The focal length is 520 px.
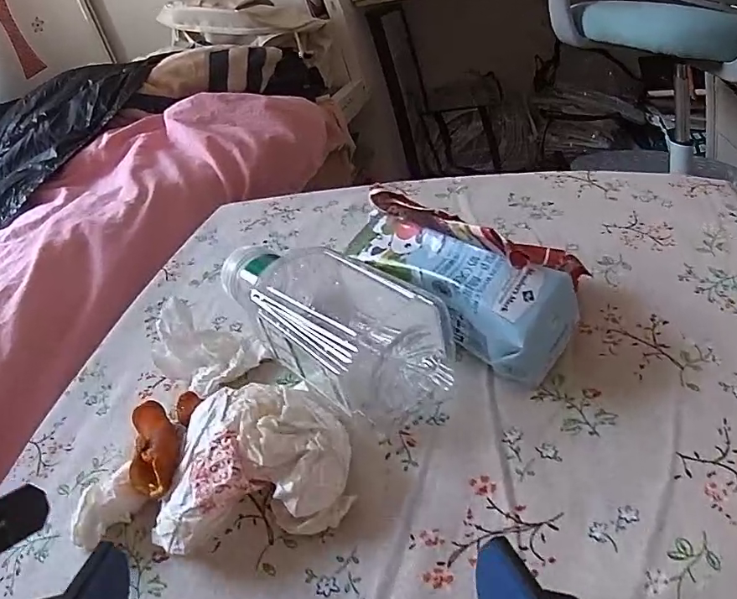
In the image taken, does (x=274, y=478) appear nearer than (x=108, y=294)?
Yes

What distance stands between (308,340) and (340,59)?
1.056 m

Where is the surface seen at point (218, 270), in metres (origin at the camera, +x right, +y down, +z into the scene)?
(-0.120, -0.026, 0.406)

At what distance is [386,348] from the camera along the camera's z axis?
0.709 ft

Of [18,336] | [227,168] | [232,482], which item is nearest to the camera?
[232,482]

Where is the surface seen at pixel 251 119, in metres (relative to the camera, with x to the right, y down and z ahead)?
(-0.152, -0.256, 0.679)

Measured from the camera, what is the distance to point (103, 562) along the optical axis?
0.086 m

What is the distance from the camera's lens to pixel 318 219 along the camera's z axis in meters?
0.441

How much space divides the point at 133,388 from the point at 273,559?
0.561 feet

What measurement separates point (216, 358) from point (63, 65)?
1.453 meters

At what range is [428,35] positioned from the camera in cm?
156.3

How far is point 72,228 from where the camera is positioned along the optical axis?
17.88 inches

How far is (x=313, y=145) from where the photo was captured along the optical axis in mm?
704

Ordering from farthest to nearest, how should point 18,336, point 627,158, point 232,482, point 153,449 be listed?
point 627,158 > point 18,336 > point 153,449 > point 232,482

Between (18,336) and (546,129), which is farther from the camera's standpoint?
(546,129)

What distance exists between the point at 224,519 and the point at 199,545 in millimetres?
27

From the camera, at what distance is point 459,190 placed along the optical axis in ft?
1.421

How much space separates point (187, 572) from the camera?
18.6 cm

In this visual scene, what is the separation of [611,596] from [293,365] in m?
0.183

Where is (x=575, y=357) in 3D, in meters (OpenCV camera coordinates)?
(0.106, 0.025, 0.248)

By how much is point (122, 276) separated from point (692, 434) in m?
0.433

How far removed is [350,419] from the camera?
24.5cm

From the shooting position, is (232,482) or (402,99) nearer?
(232,482)
